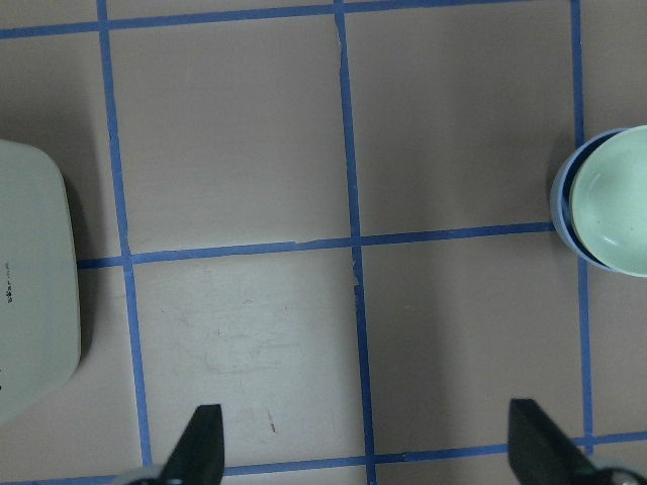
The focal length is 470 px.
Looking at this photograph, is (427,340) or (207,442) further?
(427,340)

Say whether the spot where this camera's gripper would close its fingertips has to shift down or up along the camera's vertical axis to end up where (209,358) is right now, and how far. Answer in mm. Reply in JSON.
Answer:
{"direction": "down", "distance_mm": 63}

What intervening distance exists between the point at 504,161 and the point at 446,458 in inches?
12.71

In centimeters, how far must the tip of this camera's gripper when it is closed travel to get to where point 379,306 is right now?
33.6

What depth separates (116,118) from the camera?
477 mm

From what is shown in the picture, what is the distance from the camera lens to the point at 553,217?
0.454m

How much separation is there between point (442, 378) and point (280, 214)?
24.4 centimetres

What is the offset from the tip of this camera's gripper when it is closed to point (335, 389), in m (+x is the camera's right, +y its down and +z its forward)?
(-0.003, 0.097, 0.338)

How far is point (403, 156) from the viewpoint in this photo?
1.588 feet

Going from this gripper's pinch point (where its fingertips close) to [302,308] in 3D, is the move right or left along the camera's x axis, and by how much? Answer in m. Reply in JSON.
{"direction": "left", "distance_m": 0.037}

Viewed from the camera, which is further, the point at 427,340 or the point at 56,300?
the point at 427,340

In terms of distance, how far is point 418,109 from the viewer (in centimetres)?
48.1

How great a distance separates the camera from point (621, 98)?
485 mm

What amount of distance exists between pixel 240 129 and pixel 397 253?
207mm

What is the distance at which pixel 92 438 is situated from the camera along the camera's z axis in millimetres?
498

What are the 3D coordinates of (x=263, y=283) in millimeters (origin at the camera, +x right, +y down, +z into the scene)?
(-66, 41, 490)

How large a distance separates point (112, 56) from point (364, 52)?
255 mm

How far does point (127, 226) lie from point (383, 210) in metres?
0.265

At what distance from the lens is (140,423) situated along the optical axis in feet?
1.633

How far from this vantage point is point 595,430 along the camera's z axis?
50.6 cm

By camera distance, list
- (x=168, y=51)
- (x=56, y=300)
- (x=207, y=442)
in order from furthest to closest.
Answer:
(x=168, y=51), (x=56, y=300), (x=207, y=442)

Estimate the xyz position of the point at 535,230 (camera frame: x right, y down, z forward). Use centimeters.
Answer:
(21.9, -1.4, 49.2)

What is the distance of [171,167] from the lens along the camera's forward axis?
0.481m

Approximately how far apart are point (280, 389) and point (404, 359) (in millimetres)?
136

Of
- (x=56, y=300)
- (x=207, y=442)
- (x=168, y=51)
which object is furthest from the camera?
(x=168, y=51)

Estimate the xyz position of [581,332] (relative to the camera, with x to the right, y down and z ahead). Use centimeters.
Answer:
(27.3, 9.5, 49.9)
